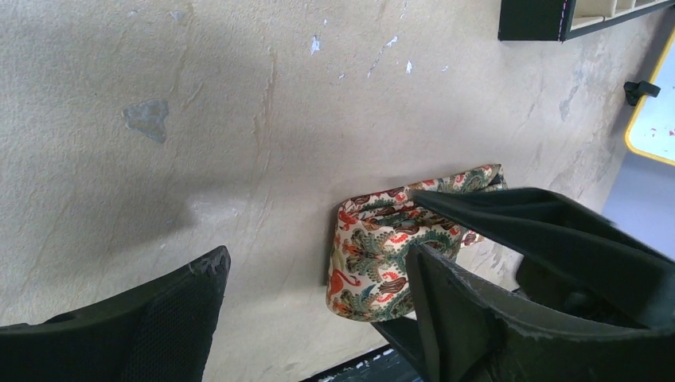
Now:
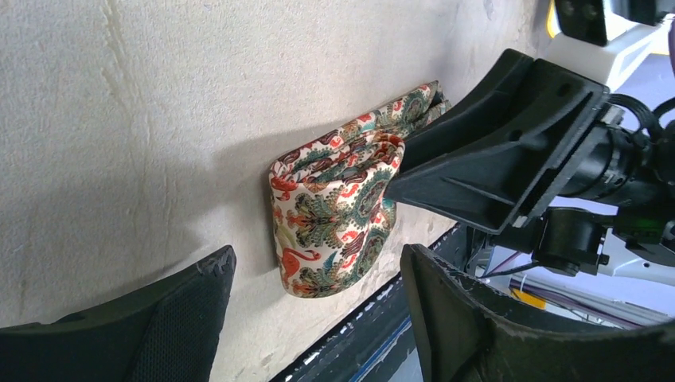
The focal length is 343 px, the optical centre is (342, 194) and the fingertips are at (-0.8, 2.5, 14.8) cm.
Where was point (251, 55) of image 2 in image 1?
[351, 121]
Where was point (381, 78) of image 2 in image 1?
[449, 155]
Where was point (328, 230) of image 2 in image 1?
[372, 264]
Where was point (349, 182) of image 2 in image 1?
[399, 231]
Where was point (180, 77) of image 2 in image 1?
[299, 129]
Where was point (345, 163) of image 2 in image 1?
[406, 215]
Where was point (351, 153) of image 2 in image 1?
[414, 208]
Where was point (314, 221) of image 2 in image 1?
[362, 253]
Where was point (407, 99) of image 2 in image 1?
[469, 175]
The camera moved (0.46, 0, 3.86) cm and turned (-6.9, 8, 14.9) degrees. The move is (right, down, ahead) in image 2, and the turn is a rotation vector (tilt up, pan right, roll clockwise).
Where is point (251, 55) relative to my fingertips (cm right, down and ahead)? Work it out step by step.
Same point in image 1: (351, 121)
Lens distortion: small
With the camera's turn undone = (351, 121) rotated by (6.9, -8, -14.9) degrees = (277, 82)
Shift in y = 82 − 55 = 27 px
Pixels from centre = 82 − 194 = -112 px
Depth = (focal length × move down − pixels from centre × move ahead) / shift = (343 × 0 − (-112) × 3.86) / 27 = (0 − (-432.32)) / 27 = 432.32 / 27 = 16.0 cm
Right of the camera = (x − centre x) × depth / focal length = (251 − 342) × 16.0 / 343 = -4.2 cm
Down from the camera = (y − centre y) × depth / focal length = (55 − 194) × 16.0 / 343 = -6.5 cm
Offset = (right, down, depth) − fingertips = (-4.2, -6.5, 16.0) − (-0.8, 2.5, 14.8) = (-3.4, -9.0, 1.2) cm
Between the fingers? no
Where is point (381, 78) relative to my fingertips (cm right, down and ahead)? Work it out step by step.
Same point in image 1: (449, 155)
Lens distortion: small
With the camera's turn undone = (449, 155) rotated by (6.9, -8, -14.9) degrees = (382, 94)
Shift in y = 94 − 78 = 16 px
Pixels from centre = 94 − 194 = -100 px
Depth = (focal length × move down − pixels from centre × move ahead) / shift = (343 × 0 − (-100) × 3.86) / 16 = (0 − (-386)) / 16 = 386 / 16 = 24.1 cm
Right of the camera = (x − centre x) × depth / focal length = (381 − 342) × 24.1 / 343 = 2.7 cm
Down from the camera = (y − centre y) × depth / focal length = (78 − 194) × 24.1 / 343 = -8.2 cm
Offset = (right, down, depth) − fingertips = (2.7, -8.2, 24.1) − (-0.8, 2.5, 14.8) = (3.5, -10.7, 9.3) cm
Between the fingers? no
